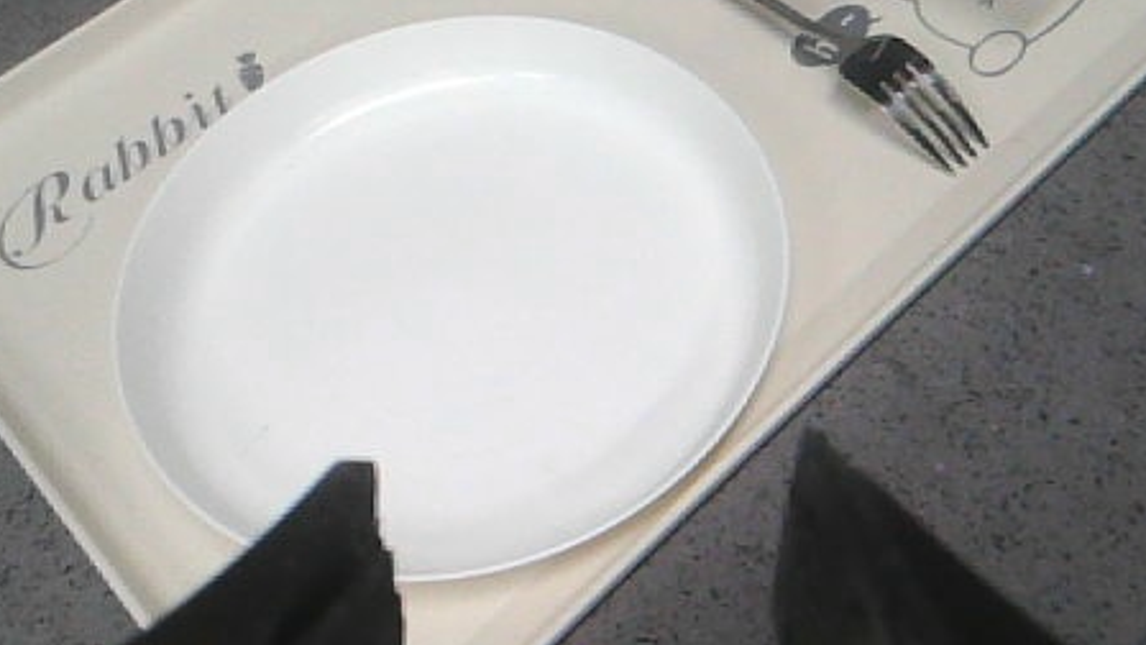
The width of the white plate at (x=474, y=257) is 18.3 centimeters.
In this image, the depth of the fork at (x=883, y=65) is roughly 37.2 centimeters.
